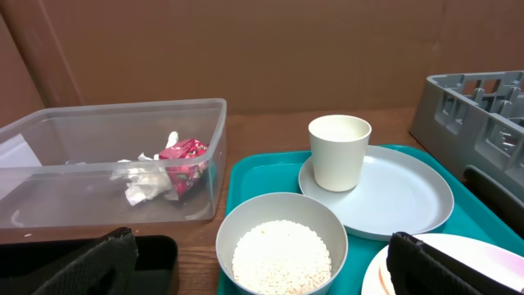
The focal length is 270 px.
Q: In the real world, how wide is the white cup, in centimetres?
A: 6.3
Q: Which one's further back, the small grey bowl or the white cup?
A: white cup
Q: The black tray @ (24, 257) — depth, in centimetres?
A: 26.5
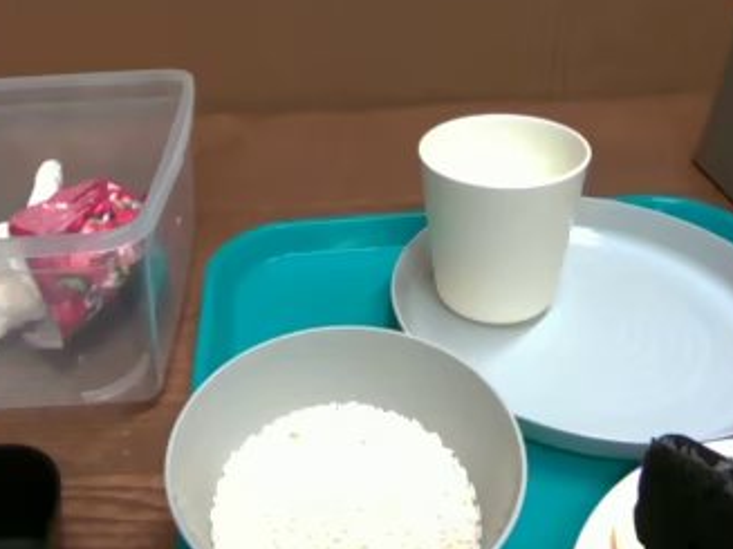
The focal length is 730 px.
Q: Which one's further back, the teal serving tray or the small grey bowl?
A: teal serving tray
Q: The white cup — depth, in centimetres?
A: 36.0
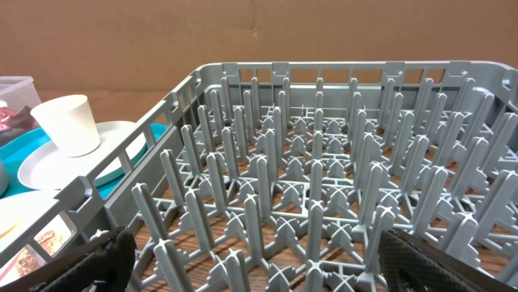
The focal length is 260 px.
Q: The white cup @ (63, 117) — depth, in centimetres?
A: 39.0
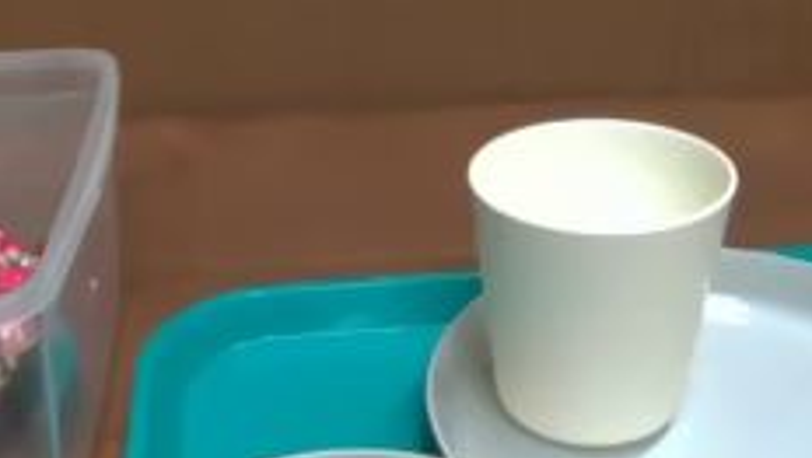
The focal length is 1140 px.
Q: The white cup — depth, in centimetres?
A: 35.9
